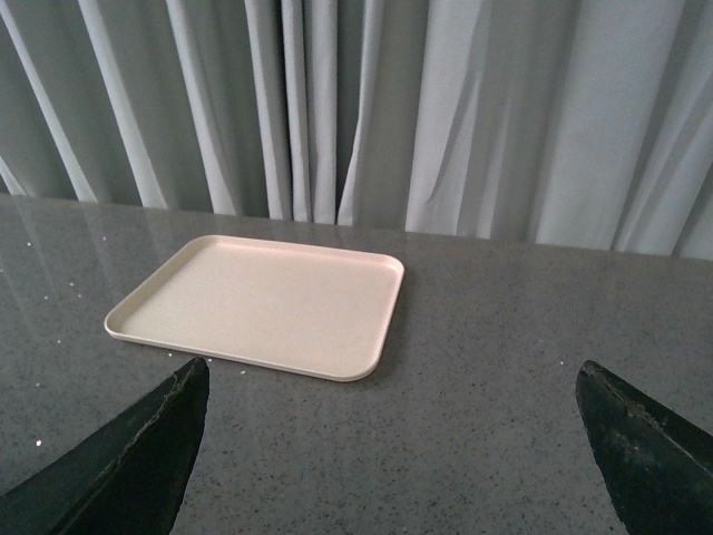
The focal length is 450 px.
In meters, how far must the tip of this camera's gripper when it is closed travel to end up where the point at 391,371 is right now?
0.343

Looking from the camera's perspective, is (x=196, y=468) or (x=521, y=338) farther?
(x=521, y=338)

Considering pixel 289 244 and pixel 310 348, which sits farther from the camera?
pixel 289 244

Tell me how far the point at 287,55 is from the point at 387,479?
0.511 m

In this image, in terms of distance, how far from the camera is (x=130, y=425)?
74mm

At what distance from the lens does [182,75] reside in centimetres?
65.1

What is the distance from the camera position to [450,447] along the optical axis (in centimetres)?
35.9

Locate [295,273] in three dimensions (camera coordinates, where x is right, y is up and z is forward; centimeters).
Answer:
(-8.0, -0.1, 58.5)

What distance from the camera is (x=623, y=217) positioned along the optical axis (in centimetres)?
59.7

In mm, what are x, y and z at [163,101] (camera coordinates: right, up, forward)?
(-303, 268, 690)

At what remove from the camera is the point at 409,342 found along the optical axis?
0.469 m

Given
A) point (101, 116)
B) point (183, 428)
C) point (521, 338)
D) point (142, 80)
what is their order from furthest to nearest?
point (101, 116) → point (142, 80) → point (521, 338) → point (183, 428)

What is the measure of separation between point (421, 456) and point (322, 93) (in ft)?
1.503

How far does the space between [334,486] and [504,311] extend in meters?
0.285

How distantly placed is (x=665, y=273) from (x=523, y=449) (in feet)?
1.251

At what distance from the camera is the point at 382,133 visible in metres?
0.619

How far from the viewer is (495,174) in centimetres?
60.1

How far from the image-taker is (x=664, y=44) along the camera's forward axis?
46.1 cm

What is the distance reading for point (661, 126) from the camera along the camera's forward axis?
51.8 centimetres

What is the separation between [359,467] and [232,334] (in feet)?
0.689

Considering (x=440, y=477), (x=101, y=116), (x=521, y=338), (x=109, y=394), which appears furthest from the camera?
(x=101, y=116)

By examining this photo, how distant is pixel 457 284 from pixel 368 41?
313 millimetres

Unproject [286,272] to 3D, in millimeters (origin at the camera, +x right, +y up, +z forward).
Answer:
(-93, 0, 588)

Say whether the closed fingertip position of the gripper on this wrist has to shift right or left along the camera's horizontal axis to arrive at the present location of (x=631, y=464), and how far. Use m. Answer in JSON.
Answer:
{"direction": "right", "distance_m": 0.043}

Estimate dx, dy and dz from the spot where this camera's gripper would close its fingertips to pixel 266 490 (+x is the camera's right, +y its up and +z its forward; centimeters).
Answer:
(-7.5, -14.1, 23.0)

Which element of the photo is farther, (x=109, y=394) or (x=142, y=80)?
(x=142, y=80)

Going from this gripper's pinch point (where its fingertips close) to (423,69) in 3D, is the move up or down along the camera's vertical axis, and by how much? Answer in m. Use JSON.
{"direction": "up", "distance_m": 0.269}
